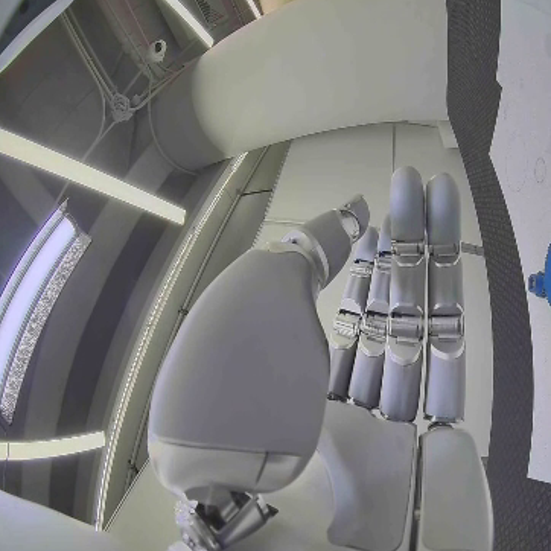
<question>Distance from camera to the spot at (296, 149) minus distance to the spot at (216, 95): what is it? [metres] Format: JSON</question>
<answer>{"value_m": 0.70}</answer>
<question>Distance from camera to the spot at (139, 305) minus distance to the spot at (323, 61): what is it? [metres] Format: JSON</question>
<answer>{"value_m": 0.63}</answer>
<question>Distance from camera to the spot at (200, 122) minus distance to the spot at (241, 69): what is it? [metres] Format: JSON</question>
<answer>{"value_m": 0.38}</answer>
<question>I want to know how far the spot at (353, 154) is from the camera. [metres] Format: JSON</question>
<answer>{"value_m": 1.59}</answer>
